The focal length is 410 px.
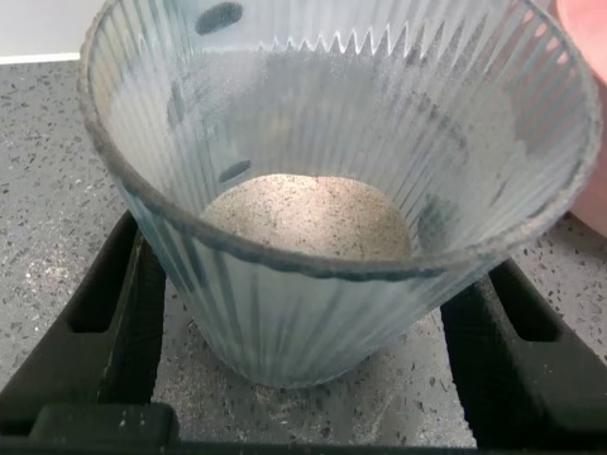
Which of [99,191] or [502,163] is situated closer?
[502,163]

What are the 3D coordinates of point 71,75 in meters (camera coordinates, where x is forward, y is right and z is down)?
(0.214, -0.129, -0.085)

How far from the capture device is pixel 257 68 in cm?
11.9

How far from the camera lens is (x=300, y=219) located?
15.6cm

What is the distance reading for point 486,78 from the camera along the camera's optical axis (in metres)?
0.099

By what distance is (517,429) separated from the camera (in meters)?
0.076

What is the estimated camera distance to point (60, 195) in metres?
0.172

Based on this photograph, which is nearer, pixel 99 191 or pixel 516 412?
pixel 516 412

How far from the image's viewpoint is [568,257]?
184 mm

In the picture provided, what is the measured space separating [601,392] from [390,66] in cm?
8.8

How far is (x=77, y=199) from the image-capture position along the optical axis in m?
0.172

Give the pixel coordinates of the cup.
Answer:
[333, 303]

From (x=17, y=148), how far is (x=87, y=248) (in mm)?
72

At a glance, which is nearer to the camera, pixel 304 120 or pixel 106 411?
pixel 106 411

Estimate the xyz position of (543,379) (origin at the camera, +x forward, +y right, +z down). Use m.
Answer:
(0.074, 0.041, 0.026)

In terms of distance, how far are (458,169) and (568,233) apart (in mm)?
111

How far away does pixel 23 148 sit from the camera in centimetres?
18.3
